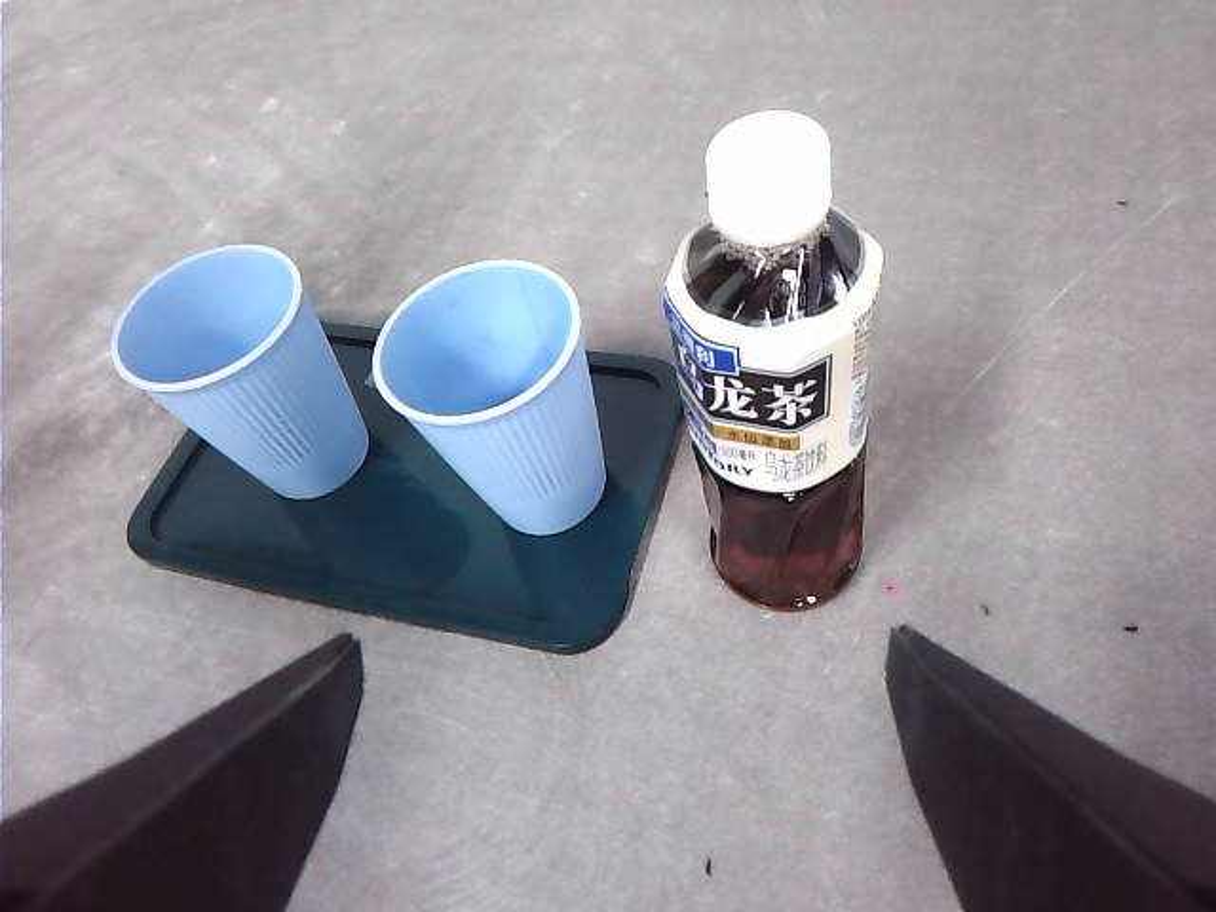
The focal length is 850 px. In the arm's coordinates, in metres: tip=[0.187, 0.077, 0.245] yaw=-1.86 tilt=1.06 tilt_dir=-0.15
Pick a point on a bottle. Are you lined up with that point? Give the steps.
Bottle: pixel (770, 289)
Where the gripper would land if lowered straight down: below the image
Error right in the image ≈ 0.029 m
Error up in the image ≈ 0.120 m
Image right, in the arm's axes = (cos(yaw), sin(yaw)) = (cos(-1.86), sin(-1.86)) = (-0.285, -0.958)
Image up, in the arm's axes = (-sin(yaw), cos(yaw)) = (0.958, -0.285)
Move = error right × image right + error up × image up = 0.029 × (-0.285, -0.958) + 0.120 × (0.958, -0.285) = (0.107, -0.062) m
Goal = tip + move = (0.187, 0.077) + (0.107, -0.062) = (0.294, 0.015) m
Length of the move = √(0.107² + (-0.062)²) = 0.124 m
Lined up (within 0.02 m)? 0.124 ≥ 0.02, so no
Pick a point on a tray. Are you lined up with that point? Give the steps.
Tray: pixel (403, 546)
Where the gripper would land if lowered straight down: below the image
Error right in the image ≈ -0.158 m
Error up in the image ≈ 0.167 m
Image right, in the arm's axes = (cos(yaw), sin(yaw)) = (cos(-1.86), sin(-1.86)) = (-0.285, -0.958)
Image up, in the arm's axes = (-sin(yaw), cos(yaw)) = (0.958, -0.285)
Move = error right × image right + error up × image up = -0.158 × (-0.285, -0.958) + 0.167 × (0.958, -0.285) = (0.205, 0.104) m
Goal = tip + move = (0.187, 0.077) + (0.205, 0.104) = (0.392, 0.181) m
Length of the move = √(0.205² + 0.104²) = 0.230 m
Lined up (within 0.02 m)? 0.230 ≥ 0.02, so no
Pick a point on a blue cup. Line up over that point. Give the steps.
Blue cup: pixel (221, 341)
Where the gripper would land if lowered straight down: below the image
Error right in the image ≈ -0.227 m
Error up in the image ≈ 0.242 m
Image right, in the arm's axes = (cos(yaw), sin(yaw)) = (cos(-1.86), sin(-1.86)) = (-0.285, -0.958)
Image up, in the arm's axes = (-sin(yaw), cos(yaw)) = (0.958, -0.285)
Move = error right × image right + error up × image up = -0.227 × (-0.285, -0.958) + 0.242 × (0.958, -0.285) = (0.297, 0.148) m
Goal = tip + move = (0.187, 0.077) + (0.297, 0.148) = (0.484, 0.225) m
Length of the move = √(0.297² + 0.148²) = 0.332 m
Lined up already (within 0.02 m)? 0.332 ≥ 0.02, so no
